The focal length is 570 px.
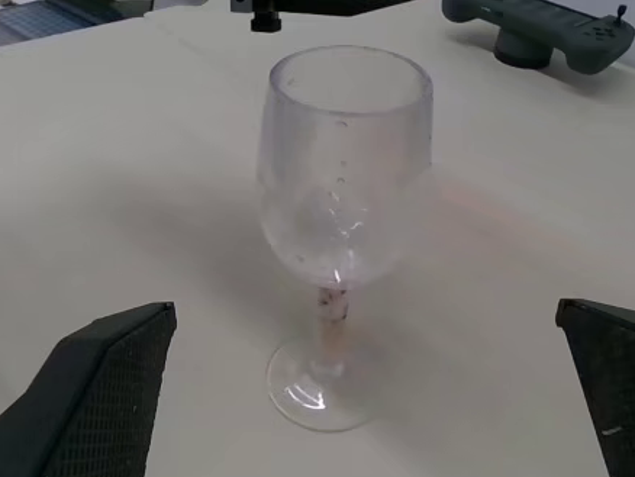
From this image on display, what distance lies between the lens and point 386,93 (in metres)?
0.219

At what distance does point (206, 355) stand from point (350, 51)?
0.603 ft

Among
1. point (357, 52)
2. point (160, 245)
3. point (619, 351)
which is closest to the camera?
point (619, 351)

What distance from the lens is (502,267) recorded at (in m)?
0.384

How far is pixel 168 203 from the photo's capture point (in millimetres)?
421

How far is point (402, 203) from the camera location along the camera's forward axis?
213 mm

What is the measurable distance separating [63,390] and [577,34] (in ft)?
2.041

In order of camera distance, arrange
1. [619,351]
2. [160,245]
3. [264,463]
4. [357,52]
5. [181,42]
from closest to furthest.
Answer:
[619,351], [357,52], [264,463], [160,245], [181,42]

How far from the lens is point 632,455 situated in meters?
0.080

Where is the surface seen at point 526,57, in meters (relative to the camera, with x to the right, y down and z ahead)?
(0.227, -0.196, 0.632)

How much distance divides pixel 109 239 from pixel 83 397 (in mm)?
341

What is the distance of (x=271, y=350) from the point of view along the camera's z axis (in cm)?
32.1

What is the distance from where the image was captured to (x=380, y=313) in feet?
1.133

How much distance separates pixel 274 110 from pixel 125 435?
139 mm

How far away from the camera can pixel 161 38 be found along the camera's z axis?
662 mm

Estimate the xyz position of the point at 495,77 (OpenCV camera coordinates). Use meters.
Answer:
(0.189, -0.171, 0.620)

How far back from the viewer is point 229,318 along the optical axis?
13.31 inches

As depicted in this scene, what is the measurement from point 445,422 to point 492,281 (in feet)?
0.380

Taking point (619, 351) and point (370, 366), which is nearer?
point (619, 351)

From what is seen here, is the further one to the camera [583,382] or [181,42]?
[181,42]

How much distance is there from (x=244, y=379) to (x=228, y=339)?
1.15 inches

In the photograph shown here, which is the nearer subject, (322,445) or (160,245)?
(322,445)

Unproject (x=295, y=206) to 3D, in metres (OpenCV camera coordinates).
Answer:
(-0.008, -0.011, 0.211)
